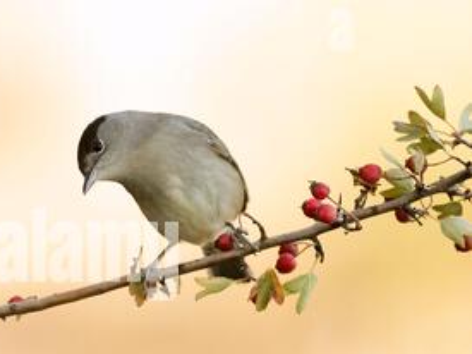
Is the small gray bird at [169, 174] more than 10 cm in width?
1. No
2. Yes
1
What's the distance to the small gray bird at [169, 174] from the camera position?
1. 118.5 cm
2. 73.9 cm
2
